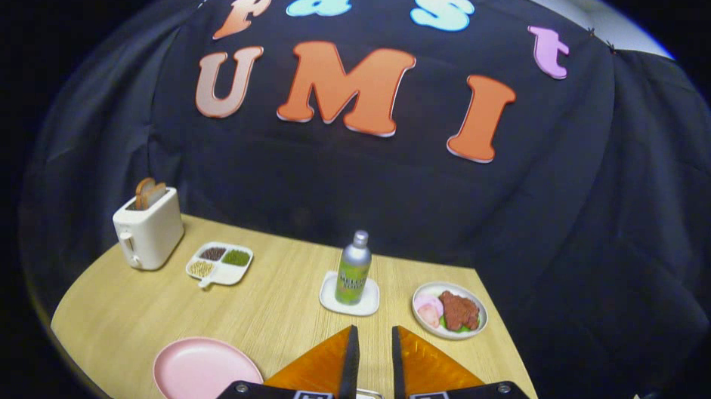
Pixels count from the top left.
Seen from the camera, the surface at [493, 147] lies at a depth of 24.8 in.
The z-distance from the camera to the surface at [200, 216] is 36.8 in.
Comparing the surface at [403, 56] and the surface at [267, 85], the more distant object is the surface at [267, 85].
The 3D distance between the surface at [493, 147] and the surface at [514, 366] comes to 26.1 in.
Looking through the camera, the surface at [327, 168] is about 29.2 in away.
